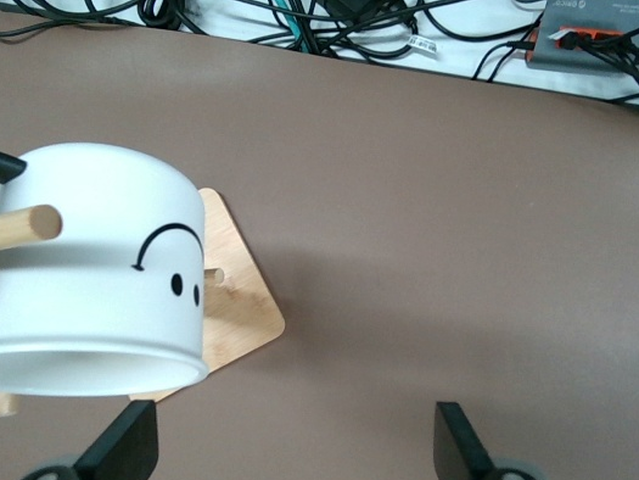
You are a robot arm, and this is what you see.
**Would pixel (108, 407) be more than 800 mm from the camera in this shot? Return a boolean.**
False

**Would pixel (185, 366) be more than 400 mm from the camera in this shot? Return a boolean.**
False

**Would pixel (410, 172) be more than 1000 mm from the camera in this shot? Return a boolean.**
False

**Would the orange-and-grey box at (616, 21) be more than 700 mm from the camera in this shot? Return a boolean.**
False

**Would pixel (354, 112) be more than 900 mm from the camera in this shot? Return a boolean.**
False

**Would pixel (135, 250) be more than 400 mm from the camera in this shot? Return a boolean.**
False

